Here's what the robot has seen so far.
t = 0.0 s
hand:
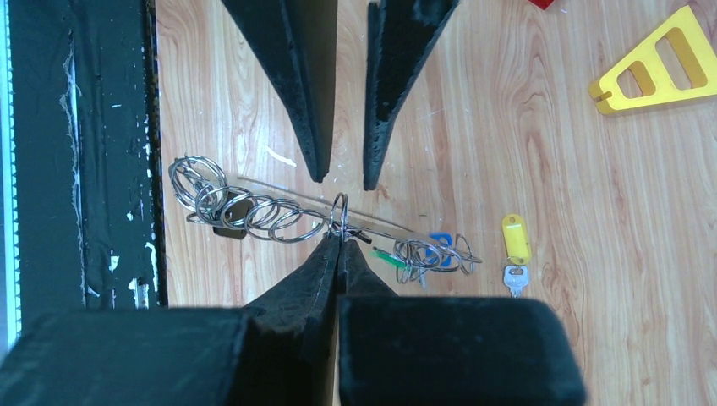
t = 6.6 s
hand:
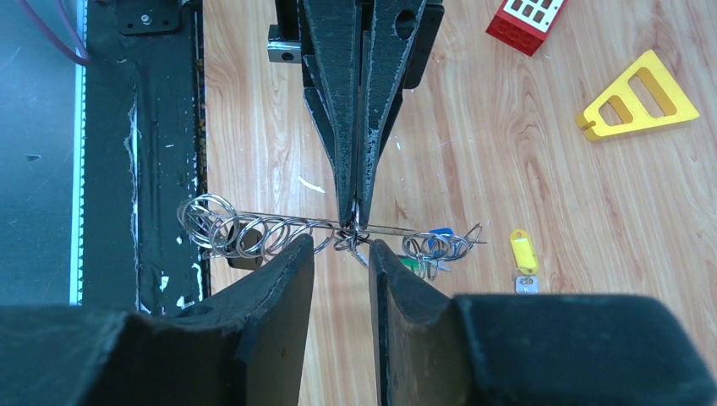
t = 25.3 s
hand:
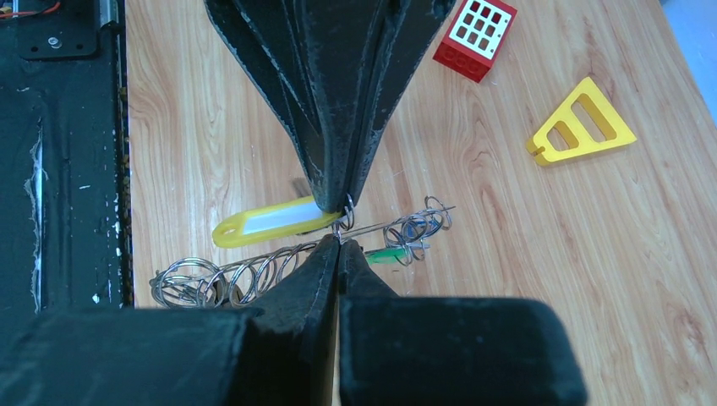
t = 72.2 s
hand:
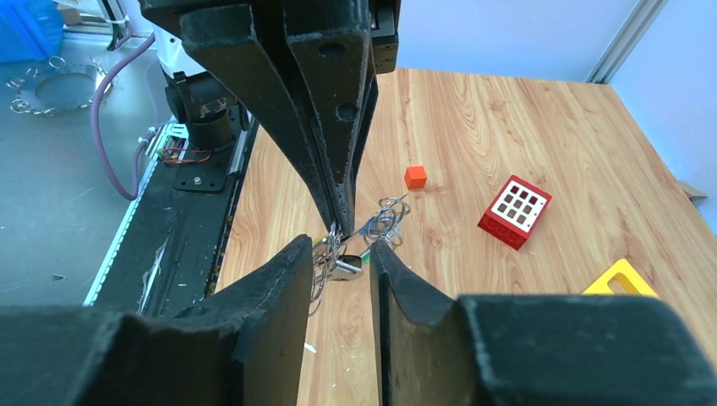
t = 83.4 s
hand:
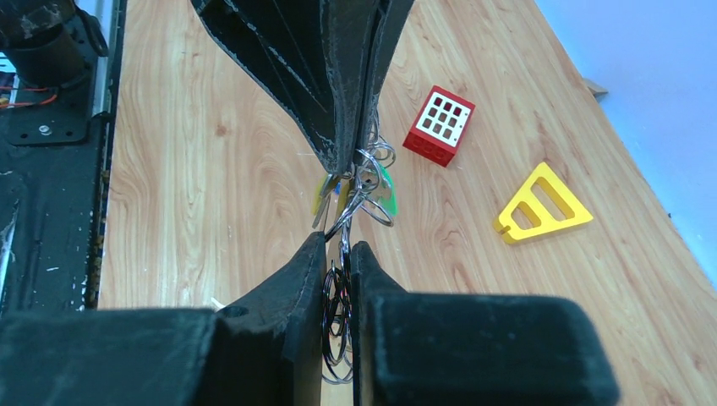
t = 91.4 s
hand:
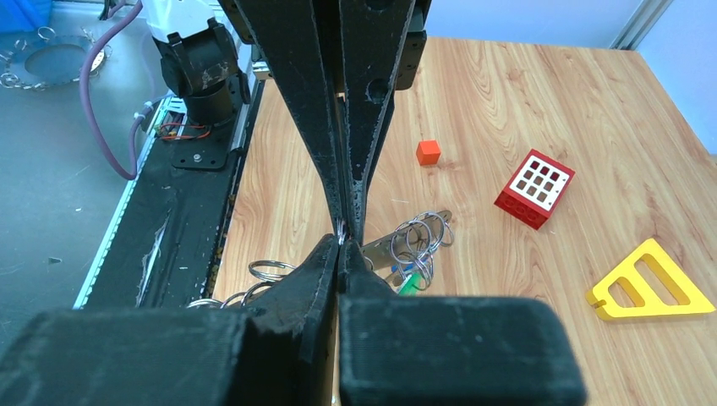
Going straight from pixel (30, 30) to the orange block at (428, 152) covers 715 mm.
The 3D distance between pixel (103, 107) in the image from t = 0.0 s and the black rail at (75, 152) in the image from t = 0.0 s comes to 48 mm.
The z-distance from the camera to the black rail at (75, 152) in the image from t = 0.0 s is 329 mm.
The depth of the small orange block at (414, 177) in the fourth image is 533 mm.
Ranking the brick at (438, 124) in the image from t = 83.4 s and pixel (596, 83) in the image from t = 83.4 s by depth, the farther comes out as pixel (596, 83) in the image from t = 83.4 s.
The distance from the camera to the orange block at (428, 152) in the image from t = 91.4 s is 498 mm.
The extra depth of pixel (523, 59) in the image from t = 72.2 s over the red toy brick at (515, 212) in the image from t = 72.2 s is 289 mm.
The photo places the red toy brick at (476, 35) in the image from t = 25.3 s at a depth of 412 mm.
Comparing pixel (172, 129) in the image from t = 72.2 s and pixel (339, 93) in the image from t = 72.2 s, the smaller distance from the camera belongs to pixel (339, 93) in the image from t = 72.2 s.
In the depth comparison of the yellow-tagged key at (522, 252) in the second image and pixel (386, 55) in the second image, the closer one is pixel (386, 55) in the second image.
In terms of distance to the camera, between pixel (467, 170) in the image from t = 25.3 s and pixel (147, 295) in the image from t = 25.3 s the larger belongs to pixel (467, 170) in the image from t = 25.3 s.
